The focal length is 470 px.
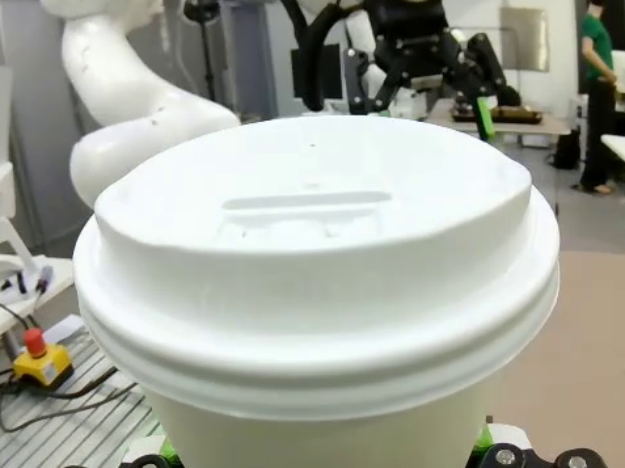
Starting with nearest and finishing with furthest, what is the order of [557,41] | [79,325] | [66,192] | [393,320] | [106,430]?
[393,320], [106,430], [79,325], [66,192], [557,41]

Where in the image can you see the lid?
(320, 252)

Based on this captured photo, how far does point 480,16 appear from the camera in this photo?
202.39 inches

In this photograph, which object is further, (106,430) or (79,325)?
(79,325)

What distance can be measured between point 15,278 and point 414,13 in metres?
0.896

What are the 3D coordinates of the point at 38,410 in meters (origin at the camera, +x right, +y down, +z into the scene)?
(-0.450, 0.284, 0.653)

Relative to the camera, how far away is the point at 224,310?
0.061 metres

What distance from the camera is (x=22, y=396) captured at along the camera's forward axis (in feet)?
2.247

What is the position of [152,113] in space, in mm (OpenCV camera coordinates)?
(-220, -170, 623)

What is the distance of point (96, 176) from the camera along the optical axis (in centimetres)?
53.9

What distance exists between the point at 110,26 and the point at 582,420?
30.79 inches

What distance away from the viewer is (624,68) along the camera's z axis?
11.998 ft

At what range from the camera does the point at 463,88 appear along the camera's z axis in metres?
0.410

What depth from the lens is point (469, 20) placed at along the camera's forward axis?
5203 millimetres

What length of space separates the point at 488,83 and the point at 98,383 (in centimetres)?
64.7

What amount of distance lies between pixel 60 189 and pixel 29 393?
2.817m

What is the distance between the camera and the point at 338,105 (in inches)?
108.10

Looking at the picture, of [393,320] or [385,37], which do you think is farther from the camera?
[385,37]
